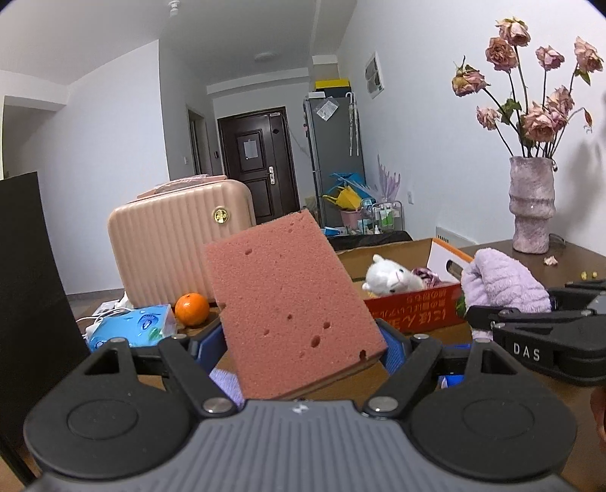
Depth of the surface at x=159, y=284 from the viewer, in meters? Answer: 0.515
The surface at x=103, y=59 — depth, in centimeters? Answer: 193.4
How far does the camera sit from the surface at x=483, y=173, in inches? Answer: 38.9
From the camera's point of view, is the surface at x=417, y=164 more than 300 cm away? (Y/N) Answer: N.
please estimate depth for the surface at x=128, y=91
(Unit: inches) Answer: 84.7
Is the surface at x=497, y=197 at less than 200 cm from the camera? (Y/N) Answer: Y.
